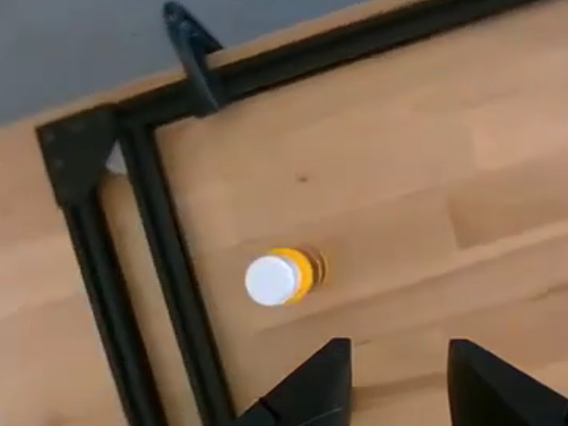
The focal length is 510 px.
how far the yellow paint bottle at pixel (287, 272) from gripper fingers
Answer in inches. 7 in
